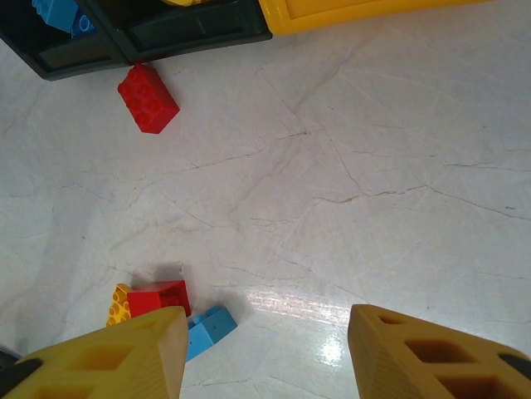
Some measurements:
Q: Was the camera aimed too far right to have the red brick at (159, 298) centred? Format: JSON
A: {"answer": "yes"}
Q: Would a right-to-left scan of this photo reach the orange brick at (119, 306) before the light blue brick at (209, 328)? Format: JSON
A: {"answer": "no"}
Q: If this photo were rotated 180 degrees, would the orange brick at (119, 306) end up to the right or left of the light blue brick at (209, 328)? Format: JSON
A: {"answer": "right"}
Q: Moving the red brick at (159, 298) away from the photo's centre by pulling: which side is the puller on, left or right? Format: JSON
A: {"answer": "left"}
